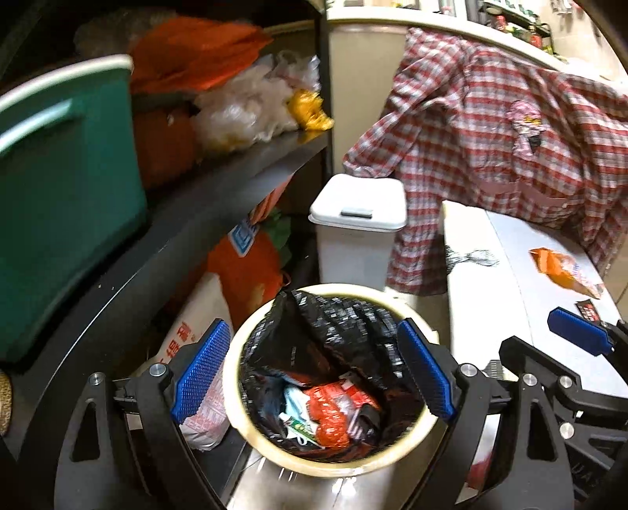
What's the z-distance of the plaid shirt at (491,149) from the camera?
About 46.3 cm.
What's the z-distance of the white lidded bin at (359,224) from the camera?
About 45.2 cm.
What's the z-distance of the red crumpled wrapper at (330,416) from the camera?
About 36.2 cm.
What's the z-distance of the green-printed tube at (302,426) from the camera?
About 39.3 cm.
